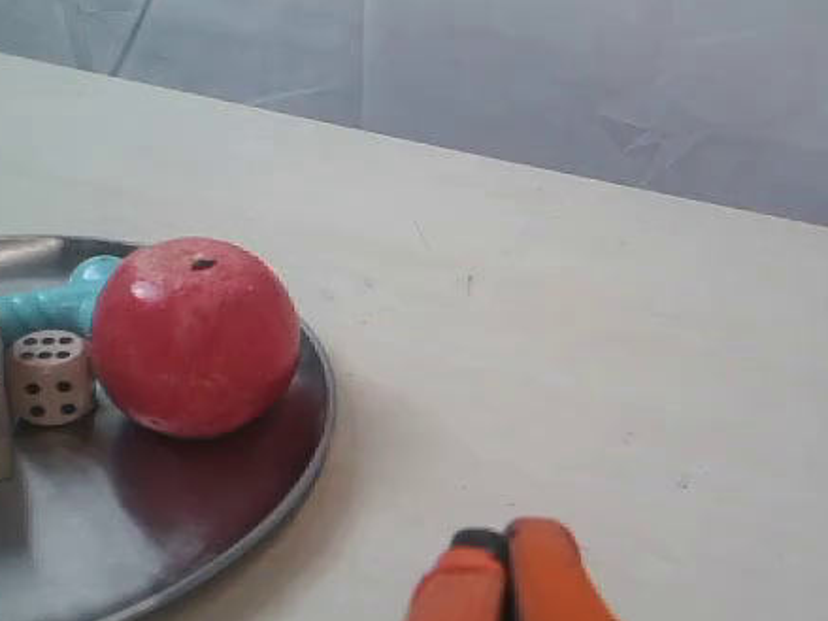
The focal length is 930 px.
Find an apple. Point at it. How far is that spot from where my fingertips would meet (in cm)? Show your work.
Where the fingertips would meet: pixel (508, 596), depth ≈ 12.0 cm
Apple: pixel (195, 338), depth ≈ 35.1 cm
Forward = object depth - fingertip depth = 35.1 - 12.0 = 23.1 cm
Right of the fingertips ≈ -11.9 cm
Down from the fingertips ≈ -3.6 cm
Total distance = sqrt(forward^2 + right^2 + down^2) = sqrt(23.1^2 + (-11.9)^2 + (-3.6)^2) = 26.2 cm
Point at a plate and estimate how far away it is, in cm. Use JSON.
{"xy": [195, 548], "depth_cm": 34.0}
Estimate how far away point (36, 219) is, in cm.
52.4
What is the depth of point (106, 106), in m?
0.666
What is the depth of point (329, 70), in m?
0.812
